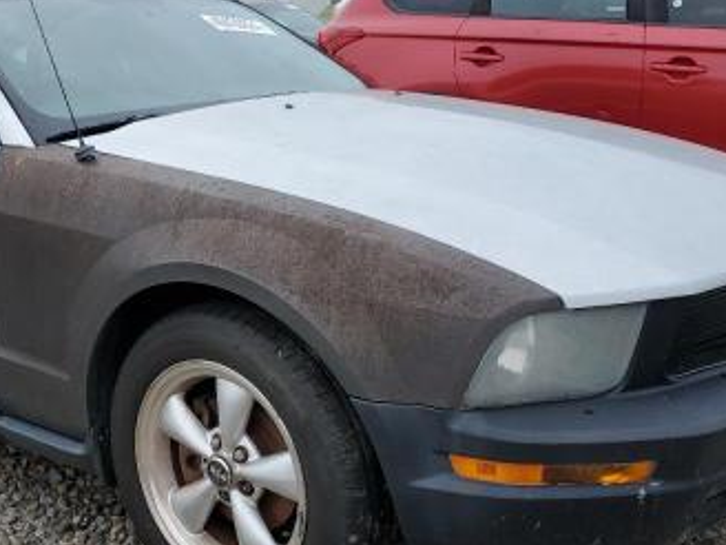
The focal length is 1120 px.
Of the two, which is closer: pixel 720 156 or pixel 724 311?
pixel 724 311

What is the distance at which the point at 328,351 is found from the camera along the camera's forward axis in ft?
7.17

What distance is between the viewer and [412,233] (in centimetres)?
220

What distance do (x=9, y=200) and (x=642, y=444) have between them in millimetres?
1579

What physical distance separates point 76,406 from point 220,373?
50 centimetres

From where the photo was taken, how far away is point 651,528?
218cm

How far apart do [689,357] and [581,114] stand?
11.1 ft

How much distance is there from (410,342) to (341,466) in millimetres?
295

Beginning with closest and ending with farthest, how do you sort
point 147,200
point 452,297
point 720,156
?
point 452,297, point 147,200, point 720,156

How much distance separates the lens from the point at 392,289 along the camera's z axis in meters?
2.13

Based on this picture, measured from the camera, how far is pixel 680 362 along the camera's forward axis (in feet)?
7.53

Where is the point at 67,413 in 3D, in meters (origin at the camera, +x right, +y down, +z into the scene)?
(-0.72, 0.34, 2.69)

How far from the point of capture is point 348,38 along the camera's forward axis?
6.29 m

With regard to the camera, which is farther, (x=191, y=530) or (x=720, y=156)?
(x=720, y=156)

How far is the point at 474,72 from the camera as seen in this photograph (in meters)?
5.82

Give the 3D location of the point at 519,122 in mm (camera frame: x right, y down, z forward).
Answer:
(419, -406, 3107)

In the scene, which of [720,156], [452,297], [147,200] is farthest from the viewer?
[720,156]

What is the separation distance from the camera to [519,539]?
2159mm

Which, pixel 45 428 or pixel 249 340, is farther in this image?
pixel 45 428

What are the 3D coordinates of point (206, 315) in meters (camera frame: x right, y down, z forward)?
(-0.33, 0.09, 2.38)

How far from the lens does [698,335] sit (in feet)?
7.58

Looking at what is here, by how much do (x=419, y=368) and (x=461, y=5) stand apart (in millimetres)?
4196

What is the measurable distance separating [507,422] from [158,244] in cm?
85
